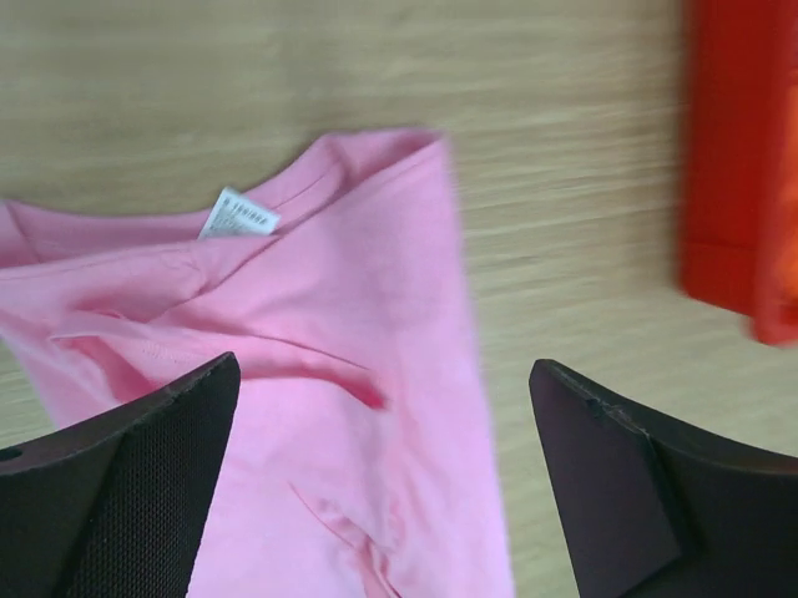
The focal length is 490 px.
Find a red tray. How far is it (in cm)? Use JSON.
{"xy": [736, 150], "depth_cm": 29.4}
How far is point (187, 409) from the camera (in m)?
0.11
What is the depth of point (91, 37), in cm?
20.8
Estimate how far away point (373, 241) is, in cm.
26.6
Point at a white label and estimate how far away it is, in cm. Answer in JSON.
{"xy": [238, 216], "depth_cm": 24.1}
